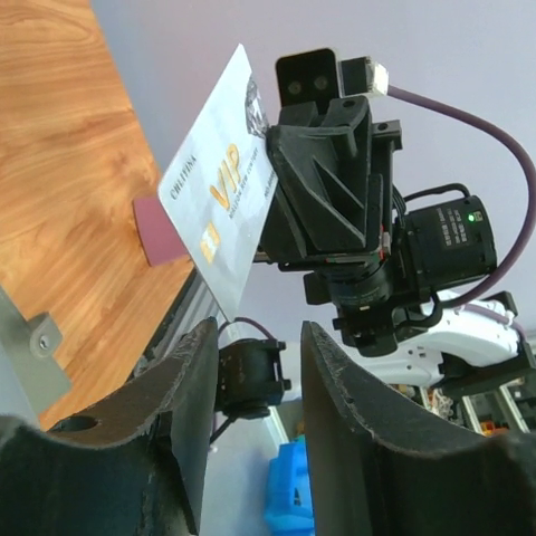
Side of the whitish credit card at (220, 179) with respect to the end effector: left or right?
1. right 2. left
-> 2
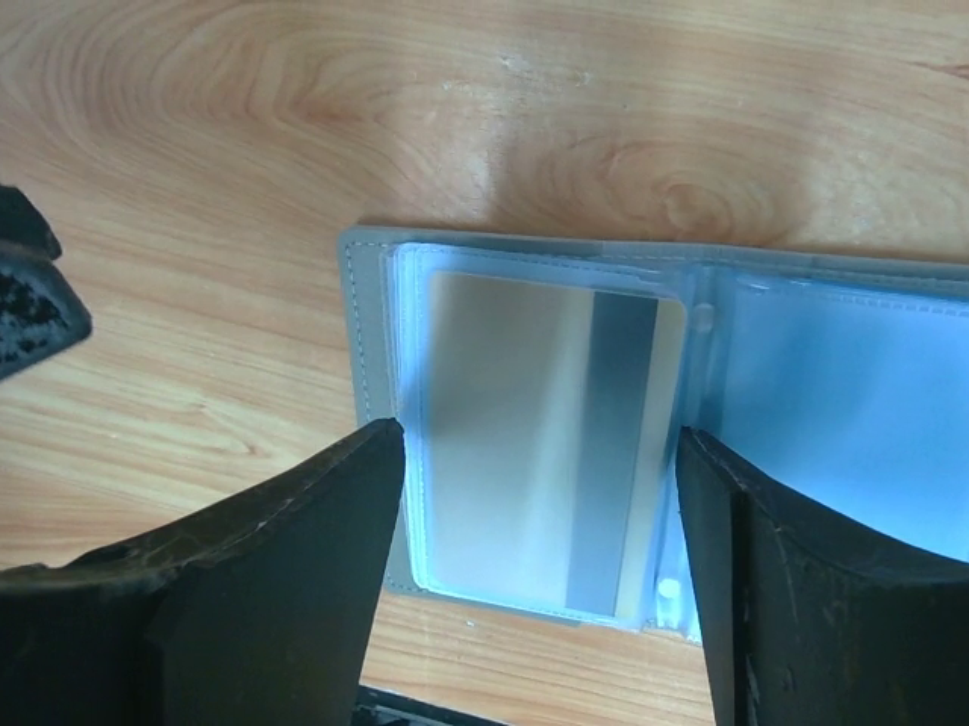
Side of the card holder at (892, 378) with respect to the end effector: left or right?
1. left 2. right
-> 2
